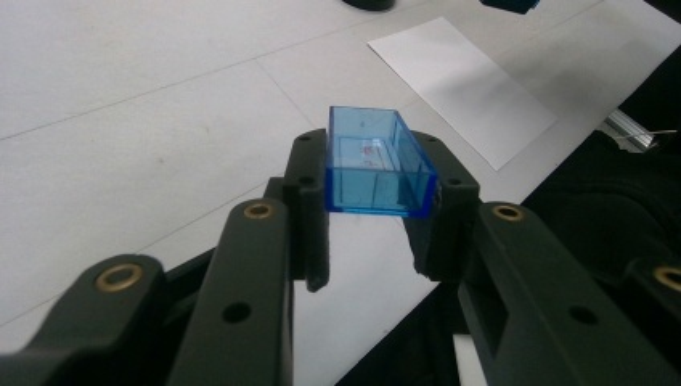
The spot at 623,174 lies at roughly 0.293 m from the camera.
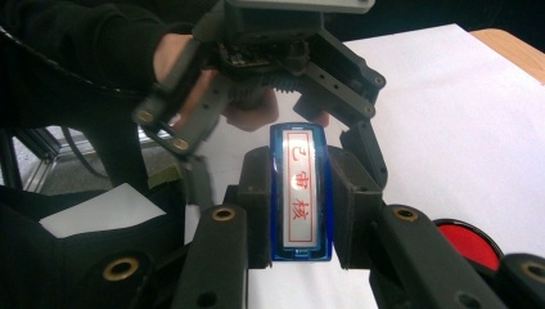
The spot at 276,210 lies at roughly 0.081 m from the camera.
